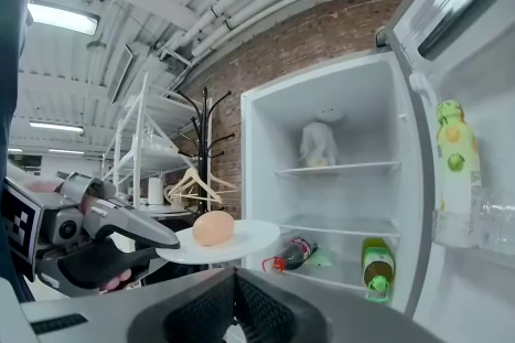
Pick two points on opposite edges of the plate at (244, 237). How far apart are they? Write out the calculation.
Real size ~ 13.0 cm
Edge pixels: (159, 254), (280, 233)
Size in the image = sqrt((280 - 159)**2 + (254 - 233)**2) = 123 px
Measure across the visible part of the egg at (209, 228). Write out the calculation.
Real size ~ 5.1 cm
Edge pixels: (191, 228), (234, 228)
Size in the image = 234 - 191 = 43 px
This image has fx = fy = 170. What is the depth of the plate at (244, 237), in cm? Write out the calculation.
Distance = focal length * real size / size in the image = 170 * 13.0 / 123 = 18.0 cm
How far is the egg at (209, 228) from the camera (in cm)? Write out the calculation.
Distance = focal length * real size / size in the image = 170 * 5.1 / 43 = 20.2 cm
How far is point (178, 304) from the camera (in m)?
0.062
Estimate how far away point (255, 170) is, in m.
0.526
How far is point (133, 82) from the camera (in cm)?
167.8
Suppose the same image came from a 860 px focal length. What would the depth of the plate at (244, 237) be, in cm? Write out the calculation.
Distance = focal length * real size / size in the image = 860 * 13.0 / 123 = 90.9 cm
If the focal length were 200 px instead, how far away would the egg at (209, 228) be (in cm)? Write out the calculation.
Distance = focal length * real size / size in the image = 200 * 5.1 / 43 = 23.7 cm
